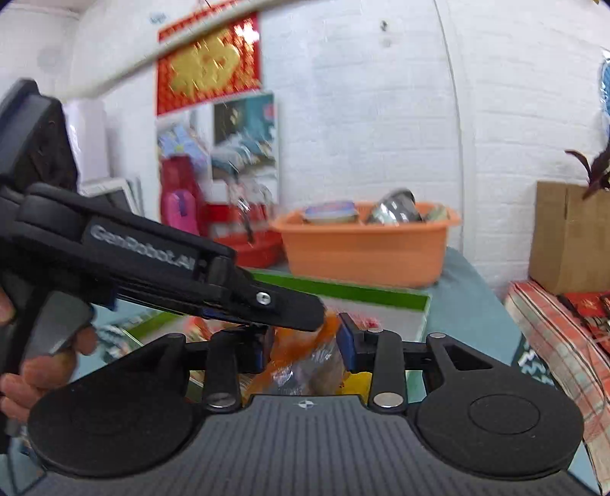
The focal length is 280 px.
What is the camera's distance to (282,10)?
55.5cm

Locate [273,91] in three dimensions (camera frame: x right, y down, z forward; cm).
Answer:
(-8.0, -39.0, 63.1)

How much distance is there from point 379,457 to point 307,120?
68.8 cm

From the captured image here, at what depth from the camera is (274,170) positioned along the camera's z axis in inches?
26.12

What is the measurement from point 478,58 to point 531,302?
0.576 meters

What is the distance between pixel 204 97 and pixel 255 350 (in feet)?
2.528

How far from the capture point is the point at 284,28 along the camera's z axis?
572 mm

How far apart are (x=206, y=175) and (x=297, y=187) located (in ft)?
0.836

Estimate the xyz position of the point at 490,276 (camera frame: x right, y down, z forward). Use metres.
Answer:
(0.477, 0.074, 0.617)

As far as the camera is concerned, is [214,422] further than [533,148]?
No

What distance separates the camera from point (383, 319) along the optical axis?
0.312m

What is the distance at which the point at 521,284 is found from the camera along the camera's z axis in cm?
53.4

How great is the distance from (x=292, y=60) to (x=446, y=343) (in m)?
0.720

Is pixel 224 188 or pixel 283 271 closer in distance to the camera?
pixel 283 271

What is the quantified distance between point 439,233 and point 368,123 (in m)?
0.341

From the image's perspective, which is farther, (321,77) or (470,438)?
(321,77)

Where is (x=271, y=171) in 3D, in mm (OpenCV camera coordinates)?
(-82, -183, 666)

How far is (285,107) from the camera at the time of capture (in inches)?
25.10

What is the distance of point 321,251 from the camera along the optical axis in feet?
1.469

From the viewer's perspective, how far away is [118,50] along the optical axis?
0.687m

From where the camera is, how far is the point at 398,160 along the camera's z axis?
0.609m
